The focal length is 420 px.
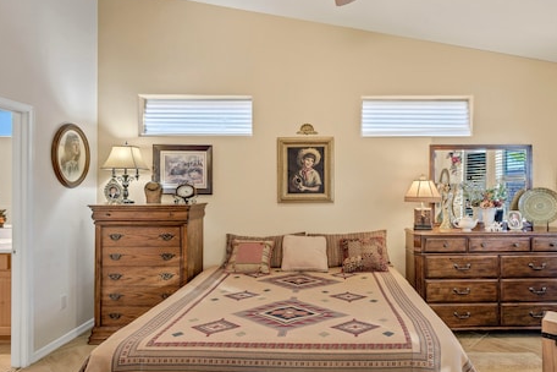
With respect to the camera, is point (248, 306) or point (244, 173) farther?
point (244, 173)

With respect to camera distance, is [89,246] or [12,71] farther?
[89,246]

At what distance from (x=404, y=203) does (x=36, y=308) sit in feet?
11.4

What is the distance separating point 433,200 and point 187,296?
7.83ft

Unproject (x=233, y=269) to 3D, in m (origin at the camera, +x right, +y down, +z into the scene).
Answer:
(-0.40, 0.76, 3.89)

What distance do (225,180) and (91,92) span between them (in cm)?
163

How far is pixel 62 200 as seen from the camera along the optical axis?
3.94 metres

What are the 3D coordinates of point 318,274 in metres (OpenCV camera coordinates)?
(0.36, 0.79, 3.75)

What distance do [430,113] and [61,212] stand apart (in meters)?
3.72

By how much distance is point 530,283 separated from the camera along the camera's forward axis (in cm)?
374

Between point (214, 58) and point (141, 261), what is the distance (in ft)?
7.07

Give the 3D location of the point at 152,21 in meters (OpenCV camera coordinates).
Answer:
(-1.32, -1.73, 4.38)

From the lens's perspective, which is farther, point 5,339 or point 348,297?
point 5,339

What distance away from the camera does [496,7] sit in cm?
327

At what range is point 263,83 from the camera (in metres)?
4.34

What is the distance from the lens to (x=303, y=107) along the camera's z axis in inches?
170

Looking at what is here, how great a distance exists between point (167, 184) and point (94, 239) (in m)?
0.85

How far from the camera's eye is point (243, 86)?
4.37 m

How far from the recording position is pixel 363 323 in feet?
7.90

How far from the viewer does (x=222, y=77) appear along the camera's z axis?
4.38 meters

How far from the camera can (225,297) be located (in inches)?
119
